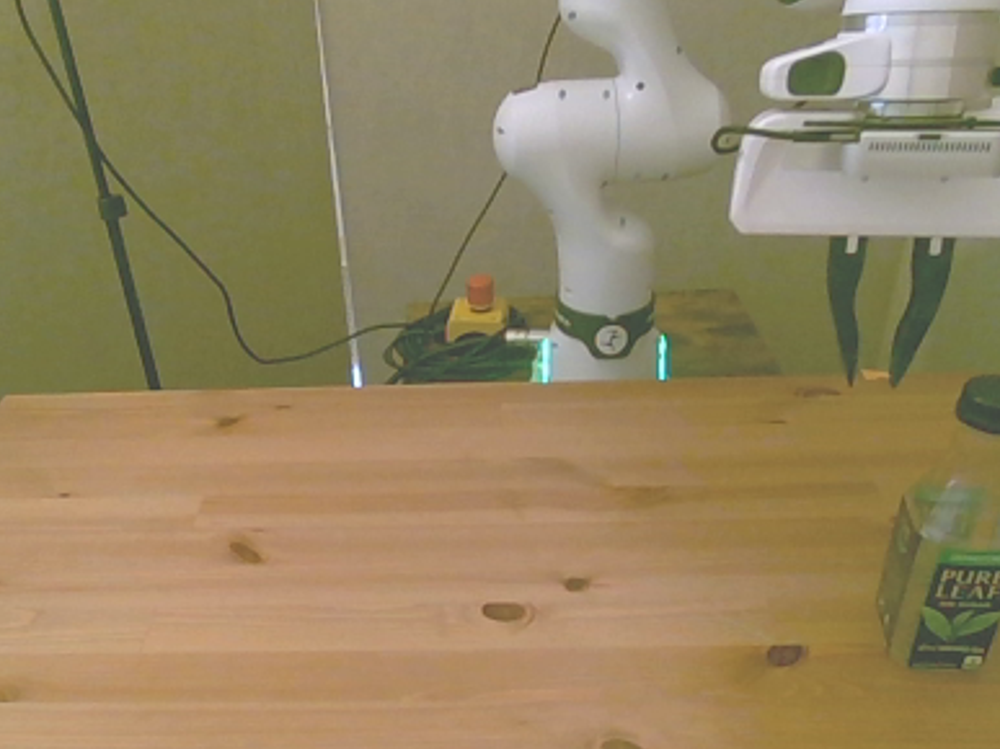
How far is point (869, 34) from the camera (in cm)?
57.3
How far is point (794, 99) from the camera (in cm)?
59.3
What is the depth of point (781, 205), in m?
0.628
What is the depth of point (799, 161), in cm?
61.9
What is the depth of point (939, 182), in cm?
60.4
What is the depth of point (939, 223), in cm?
61.3
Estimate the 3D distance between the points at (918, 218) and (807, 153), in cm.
7.7
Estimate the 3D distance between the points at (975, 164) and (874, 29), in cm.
10.1
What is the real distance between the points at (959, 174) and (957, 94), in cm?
5.2
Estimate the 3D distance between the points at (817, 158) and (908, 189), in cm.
5.6
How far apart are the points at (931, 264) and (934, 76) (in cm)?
11.6
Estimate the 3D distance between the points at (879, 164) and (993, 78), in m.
0.071
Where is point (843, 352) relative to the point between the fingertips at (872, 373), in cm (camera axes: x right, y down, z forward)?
-2.3, -1.2, -1.2
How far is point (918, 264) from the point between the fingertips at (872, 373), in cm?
7.6
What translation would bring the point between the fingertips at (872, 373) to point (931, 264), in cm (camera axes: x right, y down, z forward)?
1.9, -6.3, -4.2
